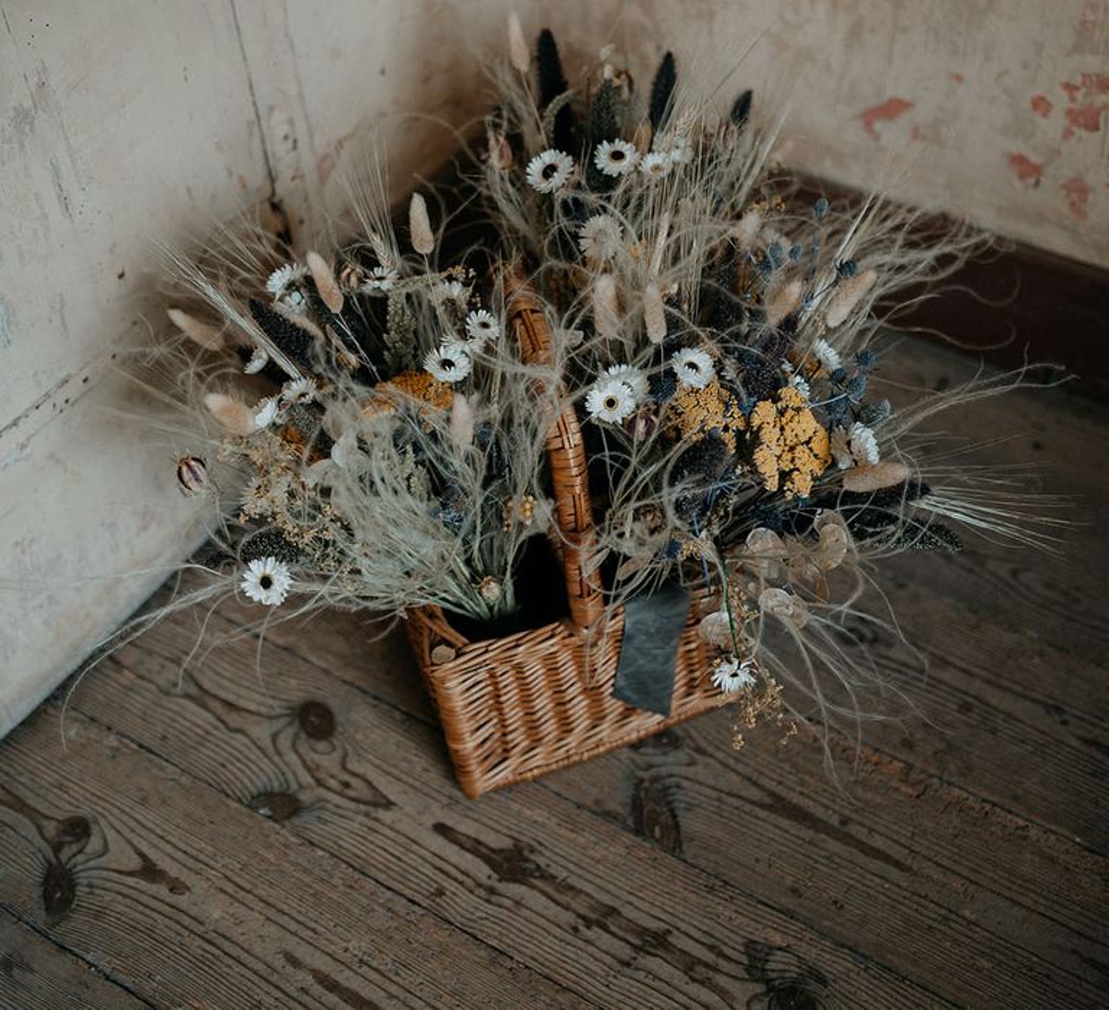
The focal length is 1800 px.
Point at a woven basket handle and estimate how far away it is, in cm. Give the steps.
Pixel: (562, 460)
Endpoints: (516, 273), (594, 622)
Span in the image = √((594 - 516)² + (622 - 273)²) = 358 px
Real span ≈ 24.4 cm
Distance from the camera = focal length × real span / span in the image = 1800 × 24.4 / 358 = 122.7 cm
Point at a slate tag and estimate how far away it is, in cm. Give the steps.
Pixel: (651, 648)
Endpoints: (638, 707), (667, 583)
Span in the image = √((667 - 638)² + (707 - 583)²) = 127 px
Real span ≈ 9.4 cm
Distance from the camera = focal length × real span / span in the image = 1800 × 9.4 / 127 = 133.2 cm
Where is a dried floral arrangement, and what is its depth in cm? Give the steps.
Pixel: (636, 359)
Endpoints: (159, 367), (1004, 388)
Span in the image = √((1004 - 159)² + (388 - 367)²) = 845 px
Real span ≈ 60.6 cm
Distance from the camera = focal length × real span / span in the image = 1800 × 60.6 / 845 = 129.1 cm
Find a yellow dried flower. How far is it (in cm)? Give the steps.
Pixel: (789, 443)
Endpoints: (779, 391), (797, 494)
Span in the image = √((797 - 779)² + (494 - 391)²) = 105 px
Real span ≈ 7.1 cm
Distance from the camera = focal length × real span / span in the image = 1800 × 7.1 / 105 = 121.7 cm
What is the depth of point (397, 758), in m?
1.418
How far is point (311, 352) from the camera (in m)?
1.281
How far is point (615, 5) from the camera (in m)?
1.666
